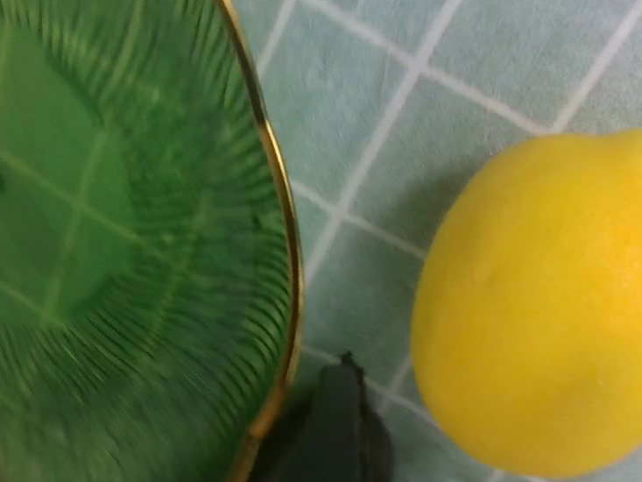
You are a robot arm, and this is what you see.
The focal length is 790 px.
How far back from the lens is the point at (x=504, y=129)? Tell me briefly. 21.9 centimeters from the camera.
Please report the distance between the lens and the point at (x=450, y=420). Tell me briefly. It's roughly 19.8 centimeters from the lens.
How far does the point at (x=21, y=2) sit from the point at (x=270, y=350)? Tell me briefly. ~13.8 centimeters
